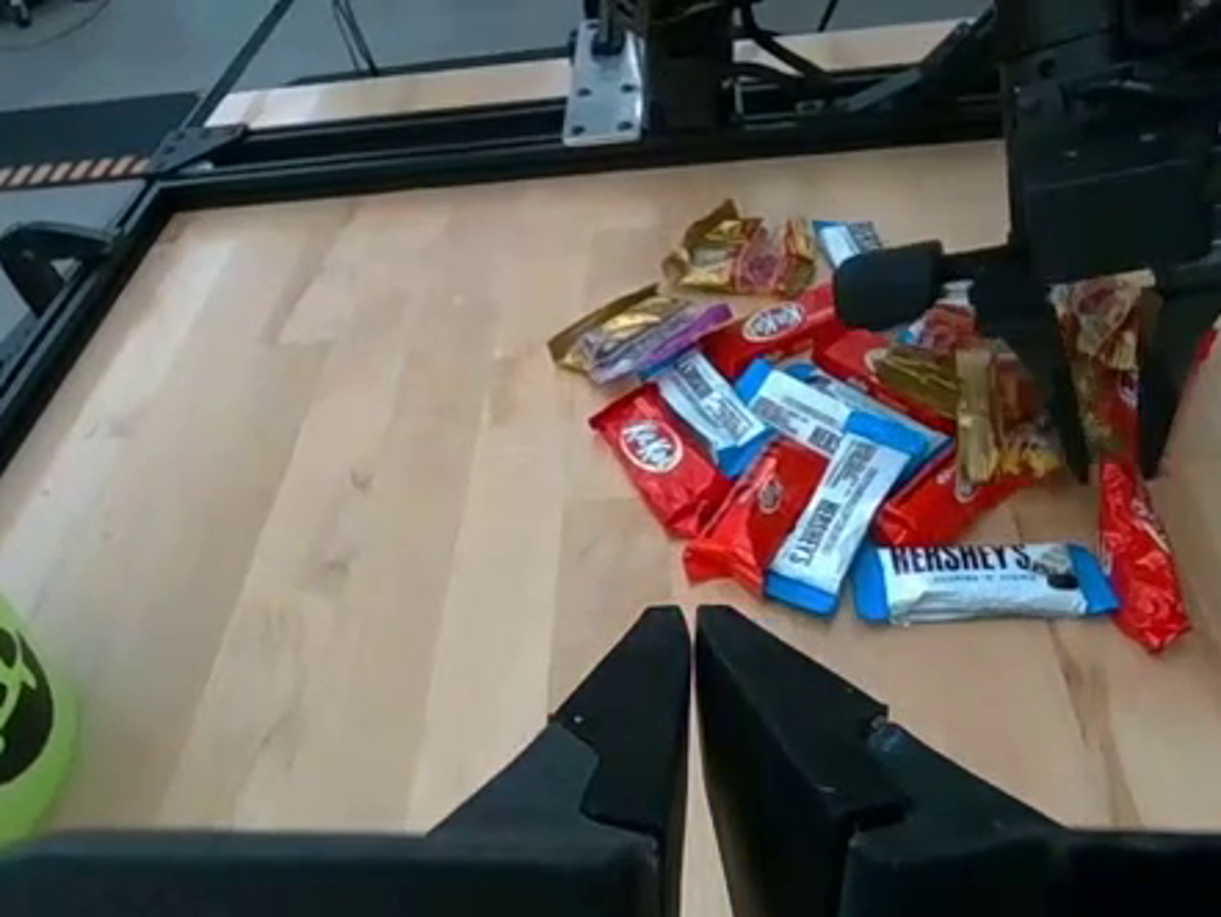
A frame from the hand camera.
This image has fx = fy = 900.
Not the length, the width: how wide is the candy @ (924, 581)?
roughly 27 millimetres
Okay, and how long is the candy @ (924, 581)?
Looks like 91 millimetres.
